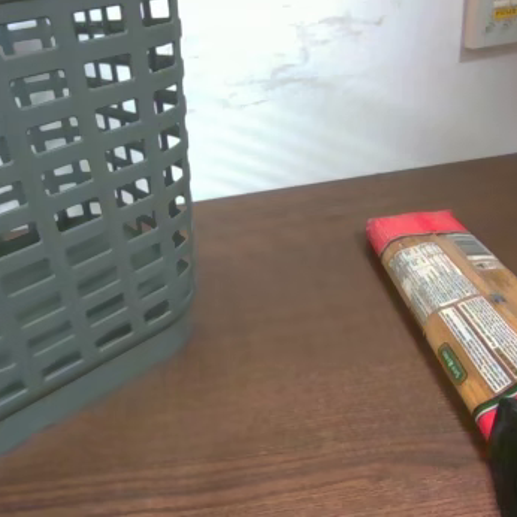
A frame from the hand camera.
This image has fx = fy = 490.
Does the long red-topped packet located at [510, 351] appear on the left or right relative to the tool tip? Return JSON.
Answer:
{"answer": "right"}
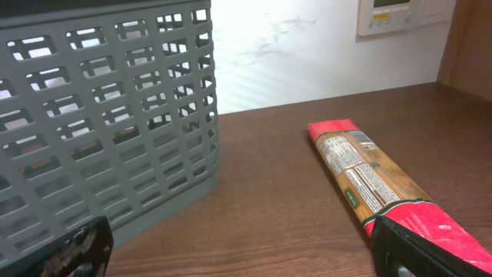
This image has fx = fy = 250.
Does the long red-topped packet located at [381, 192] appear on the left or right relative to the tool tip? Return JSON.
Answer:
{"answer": "right"}
